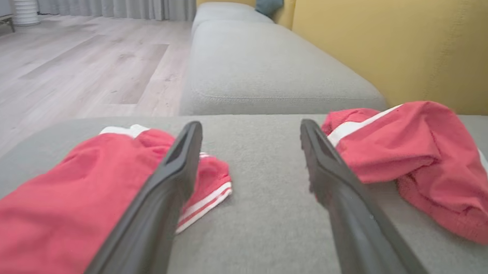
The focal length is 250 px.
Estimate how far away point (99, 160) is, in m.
0.238
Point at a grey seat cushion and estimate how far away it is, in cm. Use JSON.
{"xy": [261, 72], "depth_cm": 69.8}
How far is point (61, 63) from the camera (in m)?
1.635
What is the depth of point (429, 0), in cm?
62.3
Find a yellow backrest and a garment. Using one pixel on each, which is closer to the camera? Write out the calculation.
Yellow backrest: pixel (432, 28), depth ≈ 61.0 cm
Garment: pixel (408, 145), depth ≈ 25.7 cm
Comparison: 25.7 < 61.0
Answer: garment
